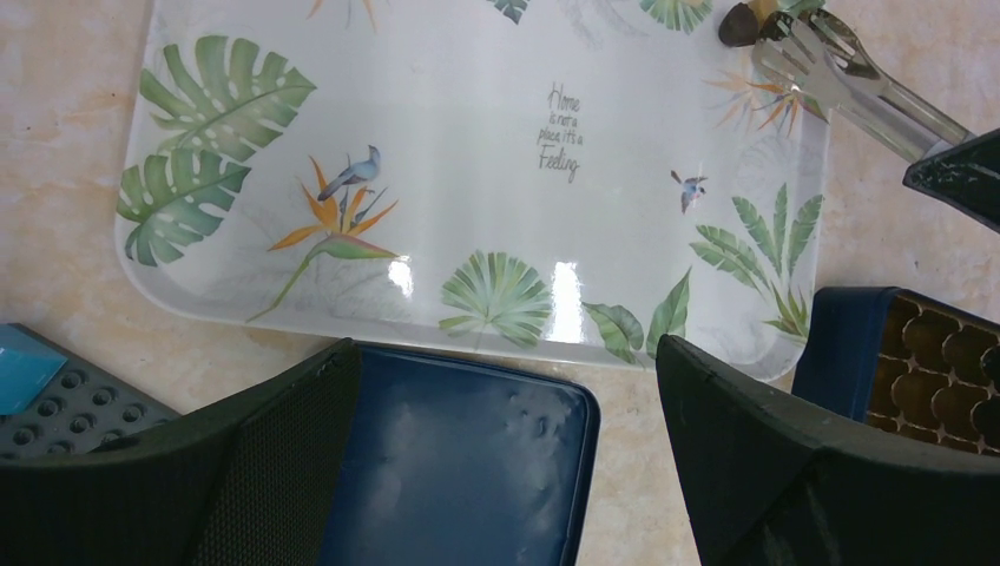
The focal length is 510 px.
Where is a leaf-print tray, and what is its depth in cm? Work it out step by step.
Location: (505, 177)
Edge pixels: (131, 135), (820, 196)
Span in pixels = sqrt((820 - 131)^2 + (196 - 135)^2) = 692 px
Physical span: about 46.2 cm
Depth = focal length * physical span / span in pixels = 510 * 46.2 / 692 = 34.0 cm
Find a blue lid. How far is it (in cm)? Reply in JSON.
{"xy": [464, 482], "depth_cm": 32.0}
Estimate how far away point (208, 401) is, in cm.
28.1
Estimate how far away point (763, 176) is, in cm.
38.6
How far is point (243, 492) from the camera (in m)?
0.083
